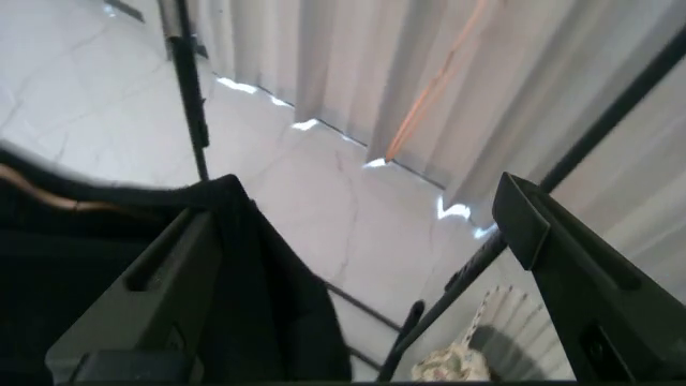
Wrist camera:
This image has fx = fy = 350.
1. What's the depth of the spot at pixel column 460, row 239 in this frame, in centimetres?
Approximately 140.0 cm.
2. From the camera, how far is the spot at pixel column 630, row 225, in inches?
The camera is 45.4 in from the spot at pixel column 630, row 225.
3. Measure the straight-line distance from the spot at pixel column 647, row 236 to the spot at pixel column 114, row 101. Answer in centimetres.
Somewhere around 217.0 cm.
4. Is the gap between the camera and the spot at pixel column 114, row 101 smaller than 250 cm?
yes
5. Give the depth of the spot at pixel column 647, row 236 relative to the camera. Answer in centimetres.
Depth: 112.2 cm.
